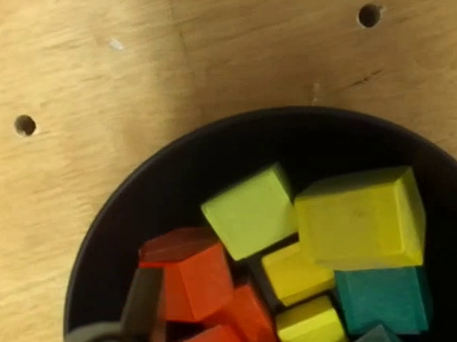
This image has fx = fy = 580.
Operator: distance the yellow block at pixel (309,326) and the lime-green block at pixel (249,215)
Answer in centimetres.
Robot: 5.8 centimetres
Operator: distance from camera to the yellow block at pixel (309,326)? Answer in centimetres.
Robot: 24.8 centimetres
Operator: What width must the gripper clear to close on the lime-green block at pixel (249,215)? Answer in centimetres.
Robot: 3.3 centimetres
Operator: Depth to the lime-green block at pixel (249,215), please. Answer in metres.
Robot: 0.228 metres
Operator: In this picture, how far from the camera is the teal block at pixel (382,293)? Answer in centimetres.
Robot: 23.8 centimetres
